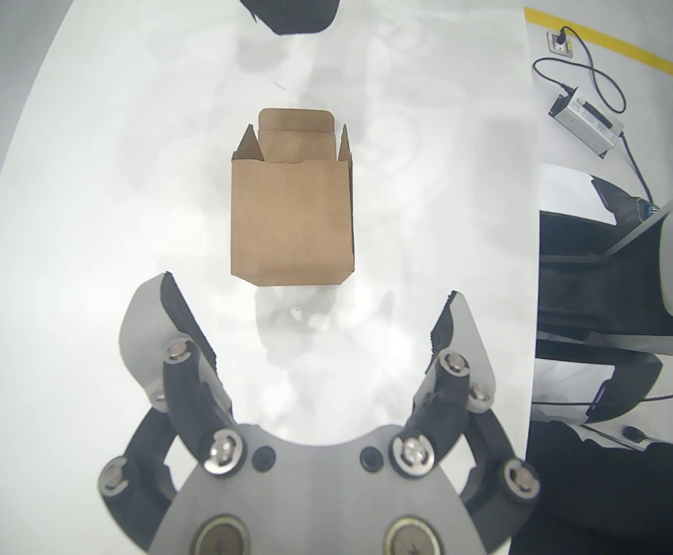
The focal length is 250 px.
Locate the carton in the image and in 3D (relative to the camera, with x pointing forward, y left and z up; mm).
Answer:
(292, 221), at (169, 20, 41)

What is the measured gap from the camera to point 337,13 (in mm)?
278

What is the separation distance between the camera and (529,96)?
284 mm

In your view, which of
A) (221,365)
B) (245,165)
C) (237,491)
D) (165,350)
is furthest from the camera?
(221,365)

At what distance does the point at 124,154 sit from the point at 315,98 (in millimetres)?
209

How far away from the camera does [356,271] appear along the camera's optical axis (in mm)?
249

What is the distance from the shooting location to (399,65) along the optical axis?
27.7 cm

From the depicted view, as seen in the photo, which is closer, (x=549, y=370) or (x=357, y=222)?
(x=357, y=222)

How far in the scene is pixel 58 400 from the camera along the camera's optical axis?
21.7 cm

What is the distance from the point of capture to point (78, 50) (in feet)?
0.84

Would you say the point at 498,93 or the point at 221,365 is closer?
the point at 221,365

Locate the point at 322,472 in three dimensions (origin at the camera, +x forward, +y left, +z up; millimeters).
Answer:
(55, 0, -43)

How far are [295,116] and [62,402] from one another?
363 millimetres

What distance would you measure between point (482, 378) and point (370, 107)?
291 millimetres

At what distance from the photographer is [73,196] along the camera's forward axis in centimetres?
24.1

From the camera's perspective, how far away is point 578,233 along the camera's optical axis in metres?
0.49

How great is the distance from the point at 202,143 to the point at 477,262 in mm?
310

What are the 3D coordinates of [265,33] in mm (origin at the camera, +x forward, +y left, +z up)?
(271, 64, 284)
